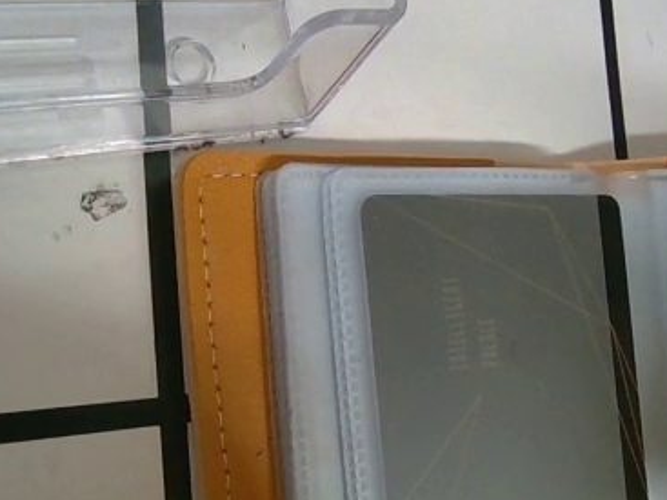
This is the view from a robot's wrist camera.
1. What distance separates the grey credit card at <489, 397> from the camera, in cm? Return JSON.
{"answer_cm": 11.1}
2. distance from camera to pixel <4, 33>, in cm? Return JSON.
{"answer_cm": 9.9}
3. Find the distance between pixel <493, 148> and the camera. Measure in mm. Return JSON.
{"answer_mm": 138}
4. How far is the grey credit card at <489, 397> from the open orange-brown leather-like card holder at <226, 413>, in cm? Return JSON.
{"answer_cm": 4.1}
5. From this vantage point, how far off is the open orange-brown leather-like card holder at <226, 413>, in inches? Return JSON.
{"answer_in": 3.9}
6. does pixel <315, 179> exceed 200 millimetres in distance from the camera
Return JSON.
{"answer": false}
